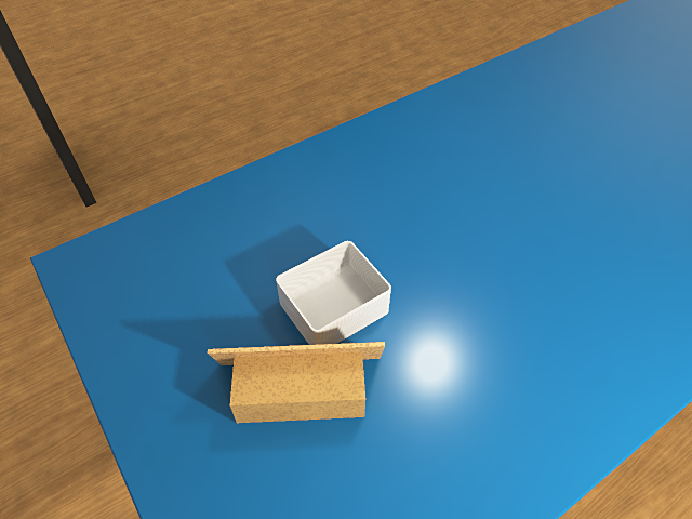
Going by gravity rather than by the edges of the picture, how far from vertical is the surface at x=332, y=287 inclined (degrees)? 90
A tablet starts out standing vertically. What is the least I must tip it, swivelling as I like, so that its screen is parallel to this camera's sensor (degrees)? 51
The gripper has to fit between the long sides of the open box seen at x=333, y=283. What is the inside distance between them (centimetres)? 8.4
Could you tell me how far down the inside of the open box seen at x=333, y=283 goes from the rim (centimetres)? 4.5
